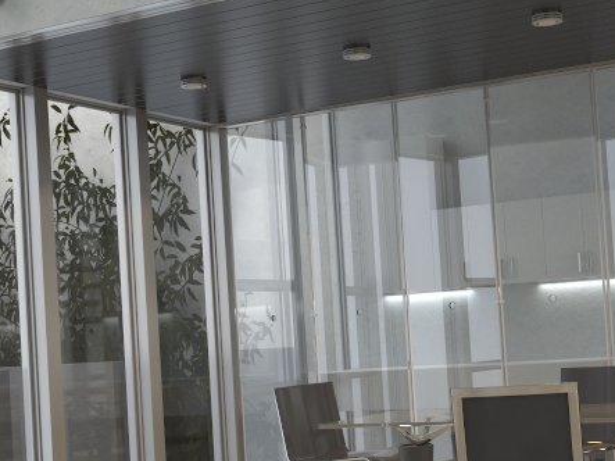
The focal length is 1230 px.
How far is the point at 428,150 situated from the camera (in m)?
7.88

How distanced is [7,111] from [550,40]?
3.06 metres

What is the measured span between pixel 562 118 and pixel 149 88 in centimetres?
248

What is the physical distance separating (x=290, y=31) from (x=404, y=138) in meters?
2.01

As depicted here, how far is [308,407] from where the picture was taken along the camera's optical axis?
6.75m

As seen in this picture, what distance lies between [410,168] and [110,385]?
2.34 m

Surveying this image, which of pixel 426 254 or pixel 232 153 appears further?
pixel 232 153

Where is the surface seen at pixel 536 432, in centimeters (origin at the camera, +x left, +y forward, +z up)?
(-97, 516, -86)

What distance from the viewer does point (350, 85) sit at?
24.8ft

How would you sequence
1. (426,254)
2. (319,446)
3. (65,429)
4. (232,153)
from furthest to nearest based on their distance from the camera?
(232,153) > (426,254) > (65,429) > (319,446)

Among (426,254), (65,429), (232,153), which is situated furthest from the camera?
(232,153)

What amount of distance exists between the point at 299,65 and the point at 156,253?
1859 millimetres

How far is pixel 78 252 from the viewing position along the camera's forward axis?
7479 millimetres

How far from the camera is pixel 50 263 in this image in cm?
709

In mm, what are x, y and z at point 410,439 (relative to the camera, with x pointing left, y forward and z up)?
(-505, 5990, -1026)

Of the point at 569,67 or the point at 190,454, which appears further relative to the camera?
the point at 190,454

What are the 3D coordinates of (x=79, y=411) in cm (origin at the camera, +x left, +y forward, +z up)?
(135, 734, -108)

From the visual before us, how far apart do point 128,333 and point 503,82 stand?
2827mm

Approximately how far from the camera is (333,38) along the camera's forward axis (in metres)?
6.34

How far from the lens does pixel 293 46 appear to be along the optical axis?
6.47 m

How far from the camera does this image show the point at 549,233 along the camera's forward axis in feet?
24.4

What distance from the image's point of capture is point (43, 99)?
718cm

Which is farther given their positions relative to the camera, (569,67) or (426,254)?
(426,254)
